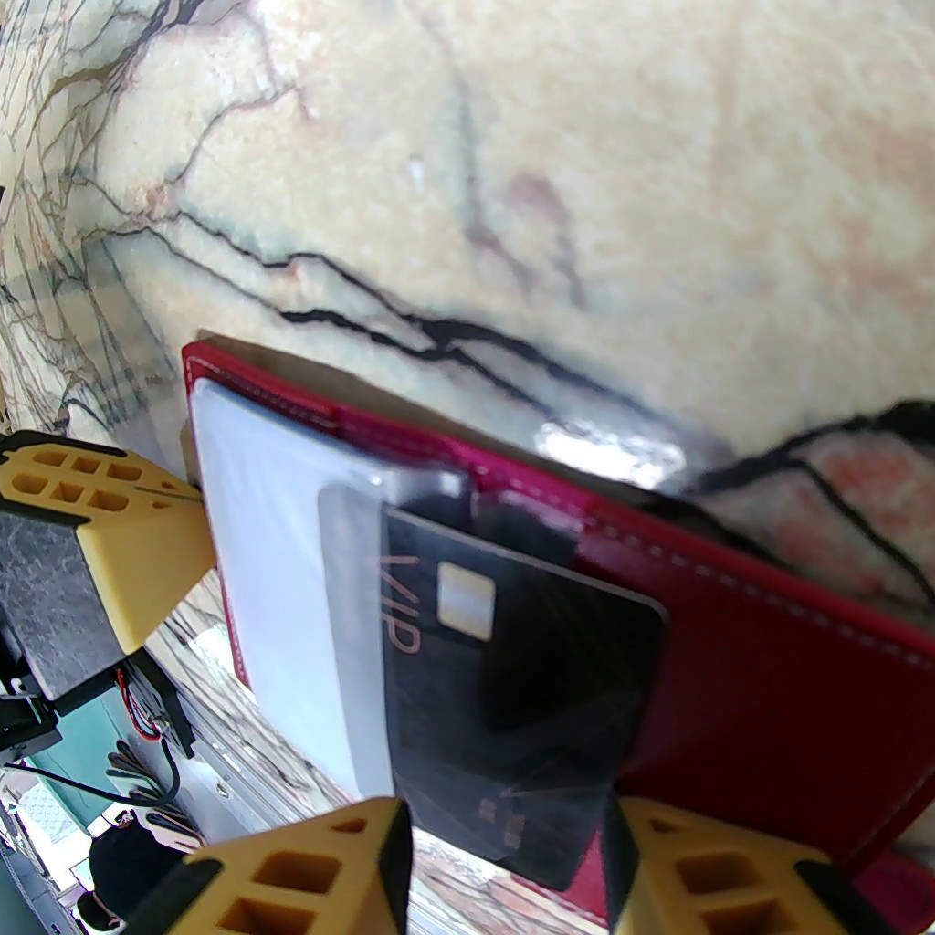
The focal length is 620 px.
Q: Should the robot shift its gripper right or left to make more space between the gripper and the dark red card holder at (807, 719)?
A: left
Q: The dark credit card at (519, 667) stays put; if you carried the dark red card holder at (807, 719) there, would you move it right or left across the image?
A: left
